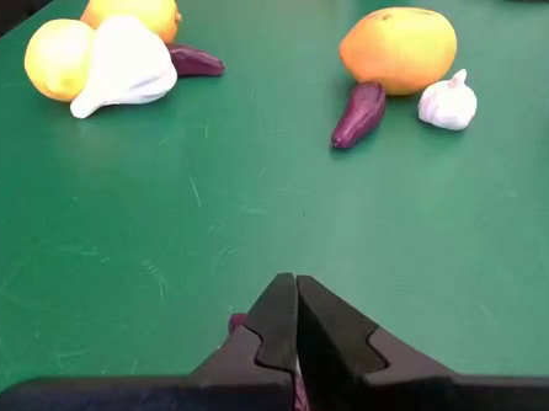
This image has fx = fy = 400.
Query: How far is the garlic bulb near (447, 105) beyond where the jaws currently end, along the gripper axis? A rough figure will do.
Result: approximately 17 cm
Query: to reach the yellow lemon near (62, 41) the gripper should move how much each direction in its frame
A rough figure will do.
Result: left 14 cm, then up 8 cm, then forward 19 cm
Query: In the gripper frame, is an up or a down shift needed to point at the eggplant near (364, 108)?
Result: up
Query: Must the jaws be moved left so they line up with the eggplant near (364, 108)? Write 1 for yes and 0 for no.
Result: 0
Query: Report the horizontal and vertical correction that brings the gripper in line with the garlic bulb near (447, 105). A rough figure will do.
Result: right 11 cm, then up 4 cm
